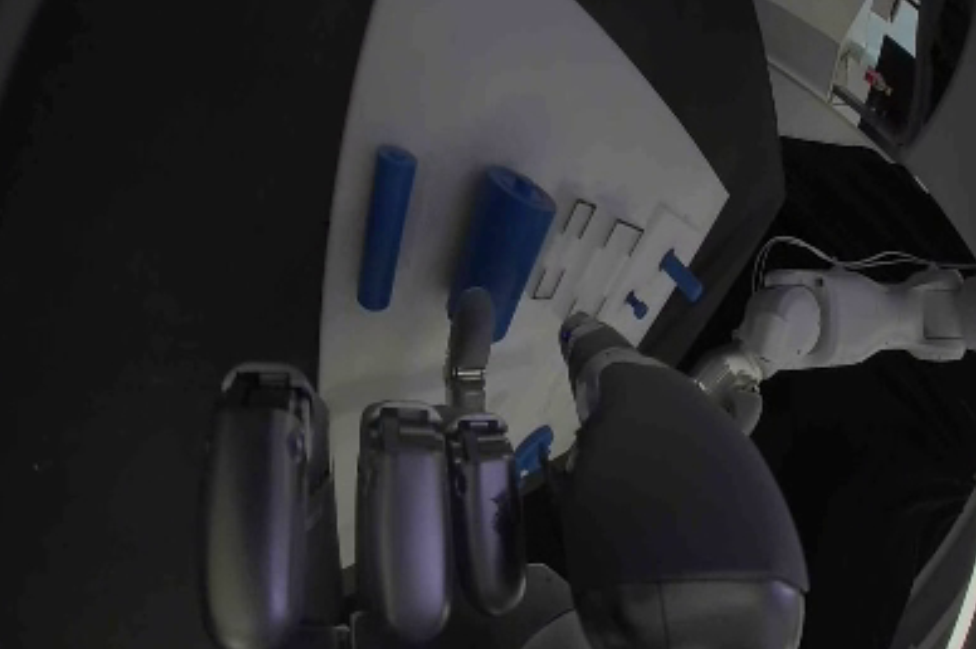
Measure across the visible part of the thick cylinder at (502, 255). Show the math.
True size ≈ 3.1 cm
Opposite edges: (462, 239), (532, 267)
Size in pixels = √((532 - 462)² + (267 - 239)²) = 75 px
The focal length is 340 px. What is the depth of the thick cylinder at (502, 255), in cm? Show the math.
Depth = focal length · true size / size in pixels = 340 · 3.1 / 75 = 14.1 cm
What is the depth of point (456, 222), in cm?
14.2
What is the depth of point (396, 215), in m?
0.106
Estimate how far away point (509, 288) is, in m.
0.141
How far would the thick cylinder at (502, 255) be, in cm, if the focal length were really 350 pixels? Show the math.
Depth = focal length · true size / size in pixels = 350 · 3.1 / 75 = 14.5 cm
